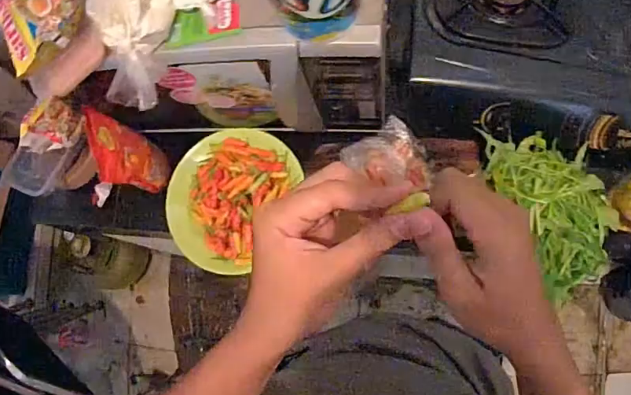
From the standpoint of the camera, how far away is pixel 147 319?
1.580 metres

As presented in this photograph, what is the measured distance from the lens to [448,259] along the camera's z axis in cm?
27.5

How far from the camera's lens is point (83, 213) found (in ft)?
4.490

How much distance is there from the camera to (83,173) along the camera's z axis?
0.822m

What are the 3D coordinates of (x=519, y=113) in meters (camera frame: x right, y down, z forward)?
(0.289, -0.123, 0.642)

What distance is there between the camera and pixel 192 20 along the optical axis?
51.6 cm

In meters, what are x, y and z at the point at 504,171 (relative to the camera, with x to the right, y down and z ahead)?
(0.244, -0.036, 0.593)

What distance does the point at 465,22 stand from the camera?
659 millimetres

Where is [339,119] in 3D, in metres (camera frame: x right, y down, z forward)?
(0.033, -0.108, 0.667)

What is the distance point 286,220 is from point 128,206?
126.7 centimetres

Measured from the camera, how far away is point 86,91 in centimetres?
77.0

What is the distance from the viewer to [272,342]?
1.019ft

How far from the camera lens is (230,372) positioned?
13.08 inches

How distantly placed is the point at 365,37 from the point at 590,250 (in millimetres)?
404

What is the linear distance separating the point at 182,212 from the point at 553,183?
1.752ft

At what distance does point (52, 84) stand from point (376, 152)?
0.455 meters
